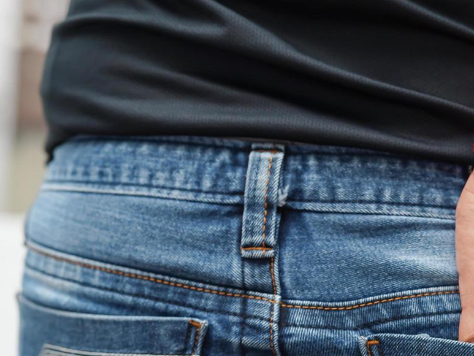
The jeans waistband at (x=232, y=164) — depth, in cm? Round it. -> 39
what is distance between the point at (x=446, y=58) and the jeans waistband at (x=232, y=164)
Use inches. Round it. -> 5
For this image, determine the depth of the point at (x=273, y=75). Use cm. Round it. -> 39
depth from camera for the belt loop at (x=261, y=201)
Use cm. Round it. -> 38
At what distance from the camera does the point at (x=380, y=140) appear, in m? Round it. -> 0.38
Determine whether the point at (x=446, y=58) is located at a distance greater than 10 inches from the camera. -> Yes
